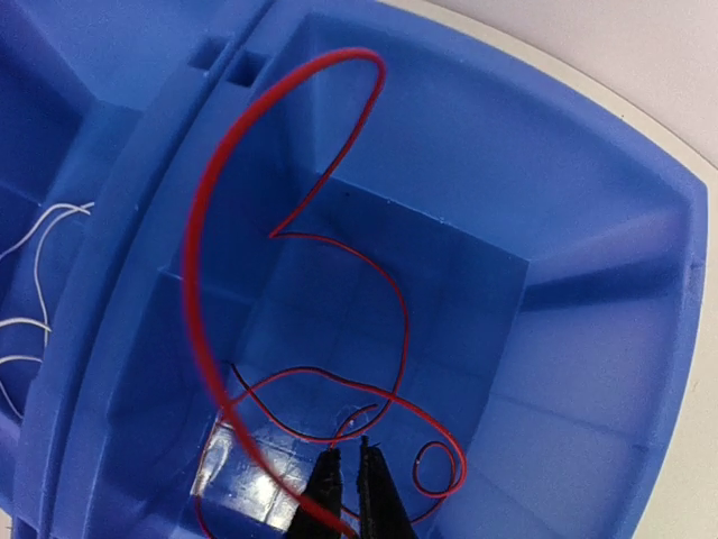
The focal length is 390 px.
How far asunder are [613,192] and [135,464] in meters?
0.172

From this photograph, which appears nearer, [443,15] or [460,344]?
[460,344]

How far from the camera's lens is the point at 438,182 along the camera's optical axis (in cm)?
15.8

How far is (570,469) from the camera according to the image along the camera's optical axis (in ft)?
0.339

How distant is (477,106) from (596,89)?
8.12 inches

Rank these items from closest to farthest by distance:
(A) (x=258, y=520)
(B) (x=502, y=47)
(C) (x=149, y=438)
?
1. (C) (x=149, y=438)
2. (A) (x=258, y=520)
3. (B) (x=502, y=47)

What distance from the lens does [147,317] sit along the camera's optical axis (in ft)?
0.245

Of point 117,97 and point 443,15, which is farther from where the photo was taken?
point 443,15

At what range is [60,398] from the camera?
6.6 centimetres

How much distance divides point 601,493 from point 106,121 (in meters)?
0.289

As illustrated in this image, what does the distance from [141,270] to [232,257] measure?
50 mm

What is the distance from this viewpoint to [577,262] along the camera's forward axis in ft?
0.495

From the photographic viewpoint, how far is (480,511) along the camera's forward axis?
0.139 metres

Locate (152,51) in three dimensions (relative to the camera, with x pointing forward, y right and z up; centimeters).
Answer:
(12.6, -8.1, 9.0)

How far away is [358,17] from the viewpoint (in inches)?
3.45

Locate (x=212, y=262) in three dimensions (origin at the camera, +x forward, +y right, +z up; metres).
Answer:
(0.106, -0.040, 0.002)

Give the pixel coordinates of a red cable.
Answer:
[203,258]

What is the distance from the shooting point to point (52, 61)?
140mm
